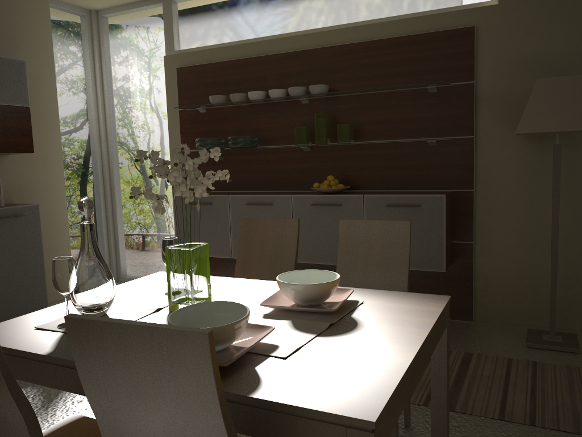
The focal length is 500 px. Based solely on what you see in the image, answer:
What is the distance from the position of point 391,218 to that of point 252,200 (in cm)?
122

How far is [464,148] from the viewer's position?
3.85 m

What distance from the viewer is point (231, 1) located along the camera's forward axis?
15.6 ft

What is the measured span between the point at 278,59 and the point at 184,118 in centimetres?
114

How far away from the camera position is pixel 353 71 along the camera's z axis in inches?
164

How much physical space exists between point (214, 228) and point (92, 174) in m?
1.88

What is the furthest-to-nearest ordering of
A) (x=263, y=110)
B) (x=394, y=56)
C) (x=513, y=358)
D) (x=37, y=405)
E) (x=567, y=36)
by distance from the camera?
(x=263, y=110)
(x=394, y=56)
(x=567, y=36)
(x=513, y=358)
(x=37, y=405)

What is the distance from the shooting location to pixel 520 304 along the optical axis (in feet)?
12.6

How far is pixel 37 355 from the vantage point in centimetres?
148

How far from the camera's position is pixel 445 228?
3.65 meters

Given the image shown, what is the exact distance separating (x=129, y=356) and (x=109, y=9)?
5.29m

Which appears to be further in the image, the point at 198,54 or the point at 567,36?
the point at 198,54

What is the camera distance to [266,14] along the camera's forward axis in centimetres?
461

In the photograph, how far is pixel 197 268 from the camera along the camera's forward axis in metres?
1.74

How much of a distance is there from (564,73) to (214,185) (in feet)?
10.1

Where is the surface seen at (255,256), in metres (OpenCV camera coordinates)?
(-0.19, 0.21, 2.71)

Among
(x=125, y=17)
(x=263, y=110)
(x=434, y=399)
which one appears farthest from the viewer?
(x=125, y=17)

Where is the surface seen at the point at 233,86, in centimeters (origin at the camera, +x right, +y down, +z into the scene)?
(-53, -122, 467)

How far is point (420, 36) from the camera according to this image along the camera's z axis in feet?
12.8

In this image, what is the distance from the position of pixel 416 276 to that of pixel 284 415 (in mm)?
3180

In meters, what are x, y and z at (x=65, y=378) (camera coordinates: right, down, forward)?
(-0.65, 0.46, 1.44)

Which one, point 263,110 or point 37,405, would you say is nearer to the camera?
point 37,405
